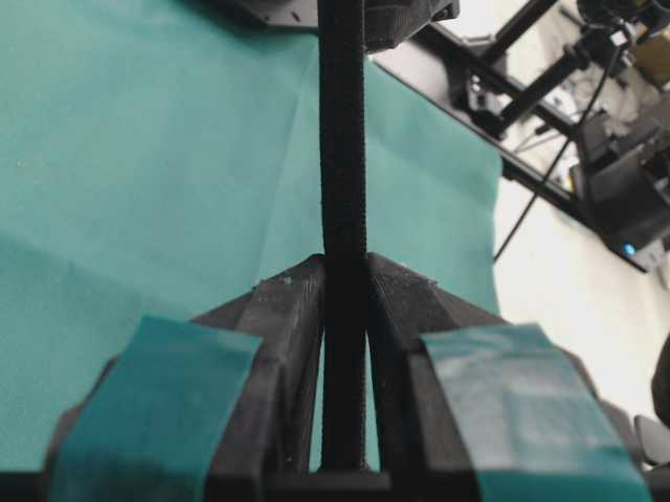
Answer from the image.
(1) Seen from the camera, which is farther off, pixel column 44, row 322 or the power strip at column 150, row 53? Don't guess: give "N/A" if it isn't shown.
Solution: N/A
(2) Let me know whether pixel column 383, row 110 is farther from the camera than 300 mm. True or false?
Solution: true
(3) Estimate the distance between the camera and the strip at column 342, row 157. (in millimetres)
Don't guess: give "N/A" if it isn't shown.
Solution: 144
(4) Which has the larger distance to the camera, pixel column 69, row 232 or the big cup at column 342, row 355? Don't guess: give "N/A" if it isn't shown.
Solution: N/A
